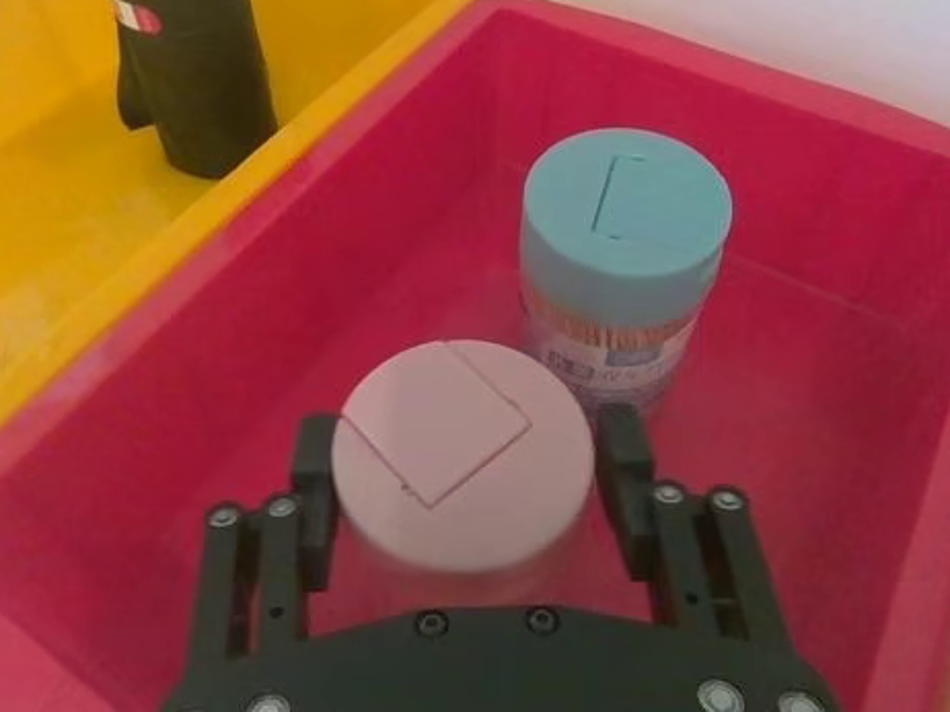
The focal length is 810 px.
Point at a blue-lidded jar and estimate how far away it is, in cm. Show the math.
Location: (628, 212)
Endpoints: (523, 269), (716, 269)
Size in pixels = 716 - 523 = 193 px
Actual size: about 4.5 cm
Depth = focal length * actual size / size in pixels = 810 * 4.5 / 193 = 18.9 cm
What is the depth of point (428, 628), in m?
0.112
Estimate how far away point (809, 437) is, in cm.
24.0
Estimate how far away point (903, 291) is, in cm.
24.8
